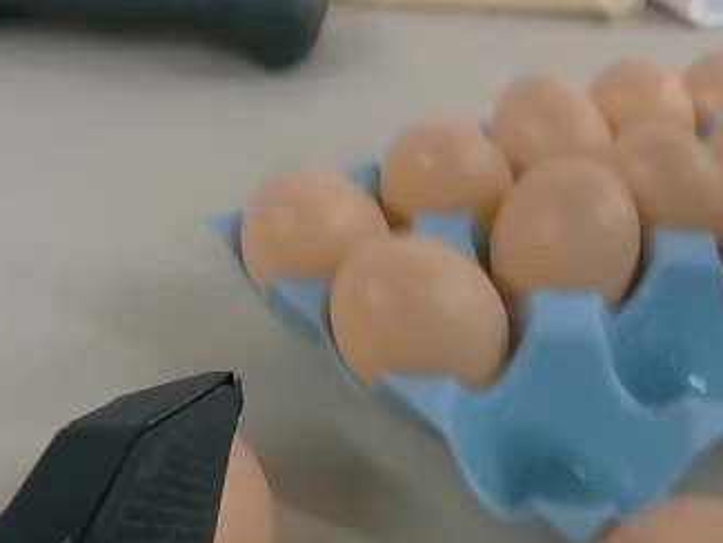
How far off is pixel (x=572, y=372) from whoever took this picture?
Pixel (x=572, y=372) sits about 20.0 centimeters away.

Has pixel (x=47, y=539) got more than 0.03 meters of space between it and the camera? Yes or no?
Yes

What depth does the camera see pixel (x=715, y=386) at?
Roughly 21.5 centimeters.

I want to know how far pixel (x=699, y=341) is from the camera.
Maybe 22.0 centimeters.

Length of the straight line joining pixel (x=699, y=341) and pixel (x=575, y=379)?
Close to 4.4 centimeters.

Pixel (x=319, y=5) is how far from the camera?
43.5 centimeters or so.

